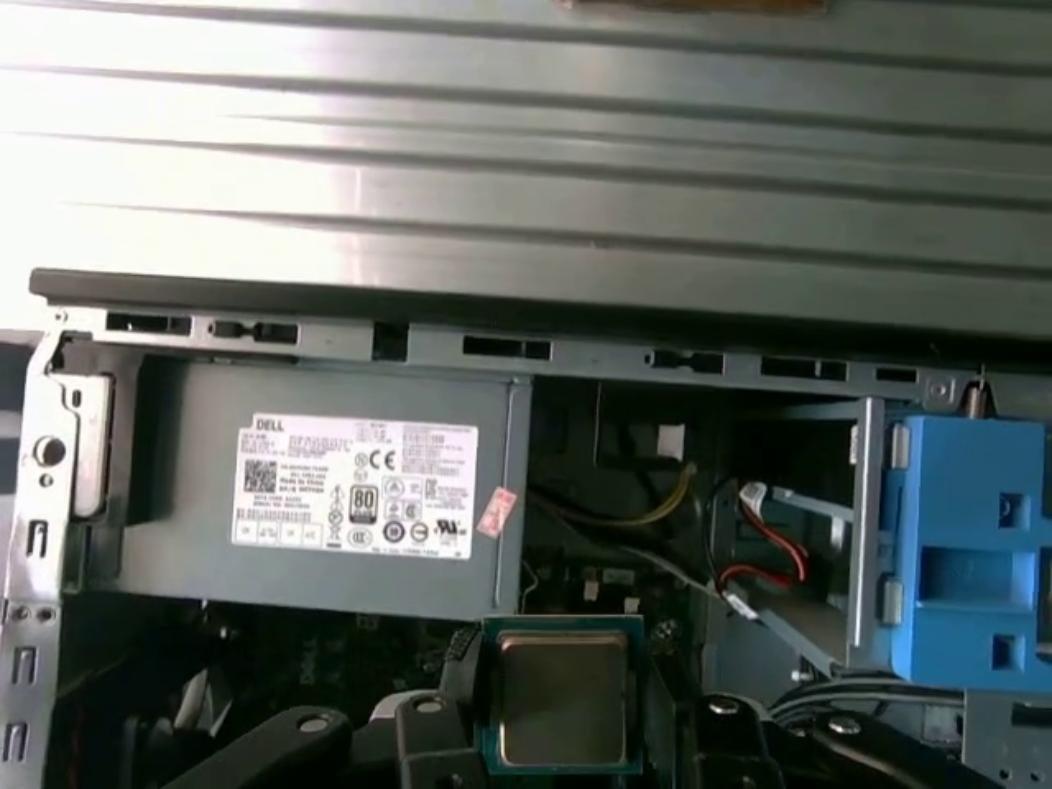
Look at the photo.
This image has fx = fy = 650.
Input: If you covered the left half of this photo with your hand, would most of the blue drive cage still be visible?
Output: yes
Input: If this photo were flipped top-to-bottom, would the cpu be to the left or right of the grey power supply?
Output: right
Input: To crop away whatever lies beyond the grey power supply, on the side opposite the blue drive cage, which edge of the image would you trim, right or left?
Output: left
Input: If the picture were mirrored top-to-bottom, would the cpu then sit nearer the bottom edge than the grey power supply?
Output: no
